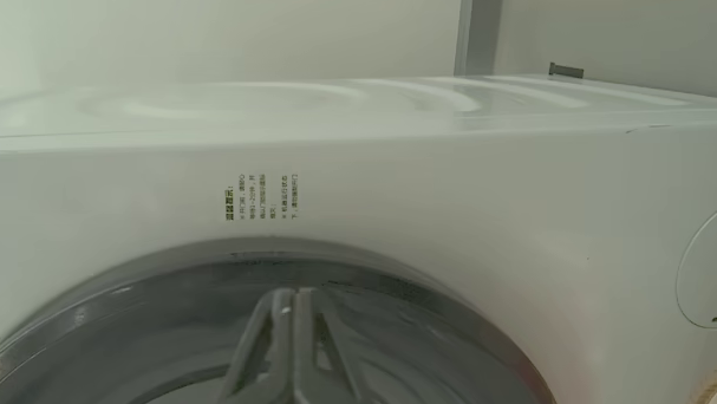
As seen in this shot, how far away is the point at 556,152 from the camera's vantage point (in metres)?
0.420

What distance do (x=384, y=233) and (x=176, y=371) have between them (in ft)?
0.572

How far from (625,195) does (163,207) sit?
326 mm

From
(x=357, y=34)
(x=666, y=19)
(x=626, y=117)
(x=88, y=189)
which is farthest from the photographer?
(x=357, y=34)

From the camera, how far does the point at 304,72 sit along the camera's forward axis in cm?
100.7

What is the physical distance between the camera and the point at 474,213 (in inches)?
16.40

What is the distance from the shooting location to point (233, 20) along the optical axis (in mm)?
957

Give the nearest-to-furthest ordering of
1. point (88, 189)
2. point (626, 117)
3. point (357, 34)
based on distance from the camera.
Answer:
point (88, 189) < point (626, 117) < point (357, 34)

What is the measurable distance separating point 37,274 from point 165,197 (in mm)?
98

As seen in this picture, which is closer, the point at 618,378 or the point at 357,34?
the point at 618,378

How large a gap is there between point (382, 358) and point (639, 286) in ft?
0.713

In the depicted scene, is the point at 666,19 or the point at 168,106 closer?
the point at 168,106

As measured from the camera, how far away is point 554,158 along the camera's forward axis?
0.421m

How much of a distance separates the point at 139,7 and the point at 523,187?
2.389 feet

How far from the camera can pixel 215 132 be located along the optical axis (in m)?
0.395

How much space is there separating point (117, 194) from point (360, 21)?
0.719m

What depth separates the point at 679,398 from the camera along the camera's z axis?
50.2 centimetres

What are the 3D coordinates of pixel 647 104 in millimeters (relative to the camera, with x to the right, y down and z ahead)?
(258, -85, 554)

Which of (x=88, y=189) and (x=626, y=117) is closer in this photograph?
(x=88, y=189)

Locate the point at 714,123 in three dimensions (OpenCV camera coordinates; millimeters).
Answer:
(256, -55, 447)

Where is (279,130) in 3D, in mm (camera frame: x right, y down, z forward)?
(-55, -48, 409)

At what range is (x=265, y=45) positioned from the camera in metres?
0.980

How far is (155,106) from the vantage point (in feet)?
1.689
